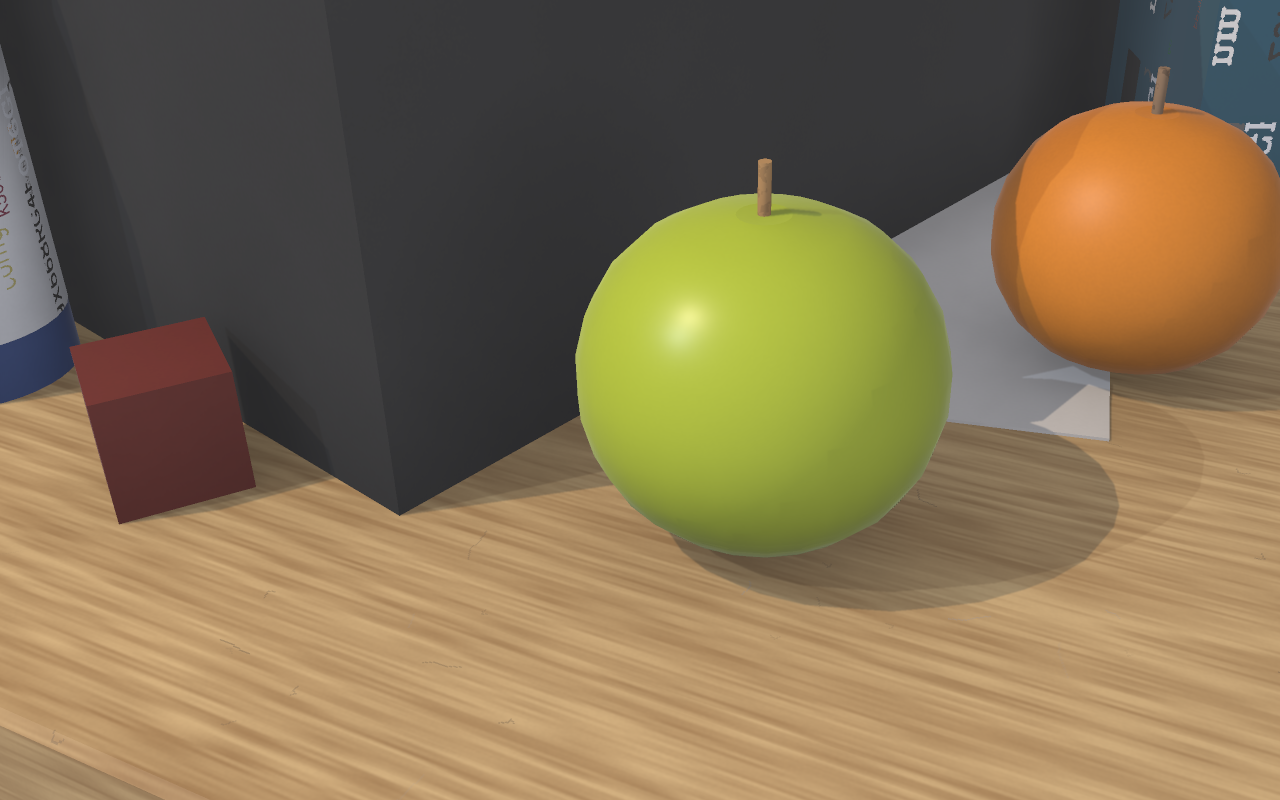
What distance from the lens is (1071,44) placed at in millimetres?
444

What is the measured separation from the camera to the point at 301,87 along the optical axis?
0.248 metres

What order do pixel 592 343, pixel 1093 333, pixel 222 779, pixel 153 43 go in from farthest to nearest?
pixel 1093 333 > pixel 153 43 > pixel 592 343 > pixel 222 779

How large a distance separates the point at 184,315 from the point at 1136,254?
21.5cm

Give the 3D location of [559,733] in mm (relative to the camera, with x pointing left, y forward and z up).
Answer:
(14, 230, -56)

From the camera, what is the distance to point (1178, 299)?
29.2 centimetres

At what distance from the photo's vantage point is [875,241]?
24.9cm

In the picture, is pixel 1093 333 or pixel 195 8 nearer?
pixel 195 8

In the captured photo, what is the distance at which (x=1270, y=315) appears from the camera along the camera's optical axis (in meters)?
0.352

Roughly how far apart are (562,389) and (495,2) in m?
0.090

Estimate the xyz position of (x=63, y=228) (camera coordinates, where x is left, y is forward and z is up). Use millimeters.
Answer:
(148, 350, 44)

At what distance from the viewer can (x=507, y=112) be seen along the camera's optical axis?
10.69 inches

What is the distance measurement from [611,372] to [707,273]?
0.025 metres

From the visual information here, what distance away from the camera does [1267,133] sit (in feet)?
1.239

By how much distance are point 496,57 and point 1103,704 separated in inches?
6.40

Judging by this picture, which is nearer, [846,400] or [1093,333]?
[846,400]

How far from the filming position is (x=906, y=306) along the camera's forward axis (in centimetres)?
24.1

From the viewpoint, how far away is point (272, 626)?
256 mm

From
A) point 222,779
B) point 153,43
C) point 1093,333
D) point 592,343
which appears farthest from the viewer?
point 1093,333

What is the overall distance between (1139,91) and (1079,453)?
0.181 m

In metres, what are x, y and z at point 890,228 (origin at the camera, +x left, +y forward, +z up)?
(-0.073, 0.397, 0.050)

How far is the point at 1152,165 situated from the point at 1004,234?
0.119ft

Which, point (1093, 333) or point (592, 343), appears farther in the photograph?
point (1093, 333)
